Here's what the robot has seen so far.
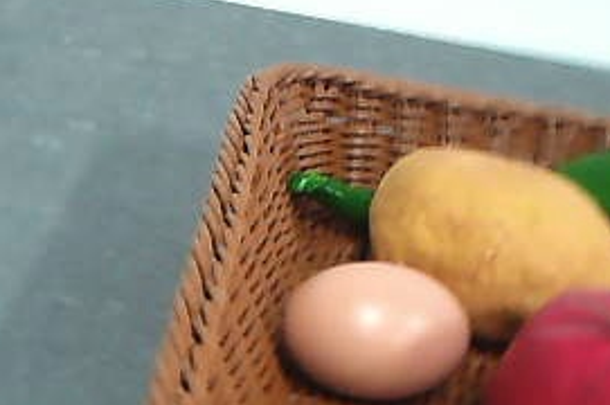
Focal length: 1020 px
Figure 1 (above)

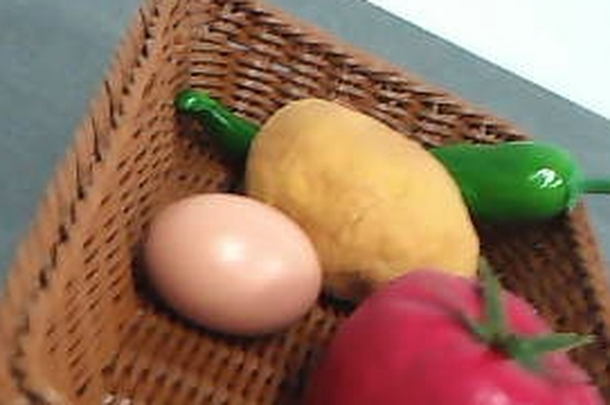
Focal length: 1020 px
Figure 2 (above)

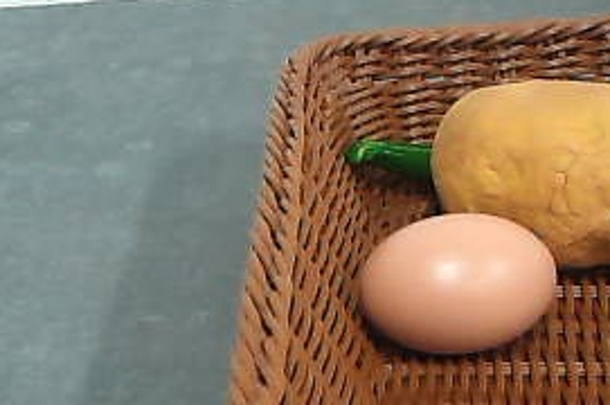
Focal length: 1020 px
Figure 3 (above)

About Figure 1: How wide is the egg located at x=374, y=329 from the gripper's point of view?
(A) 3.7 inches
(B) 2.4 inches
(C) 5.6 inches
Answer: B
